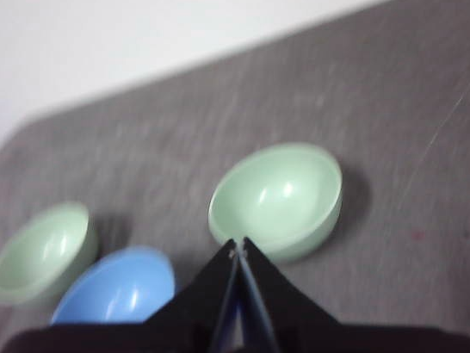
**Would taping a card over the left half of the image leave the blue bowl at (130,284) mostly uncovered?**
no

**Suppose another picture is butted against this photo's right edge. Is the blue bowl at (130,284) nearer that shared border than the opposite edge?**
no

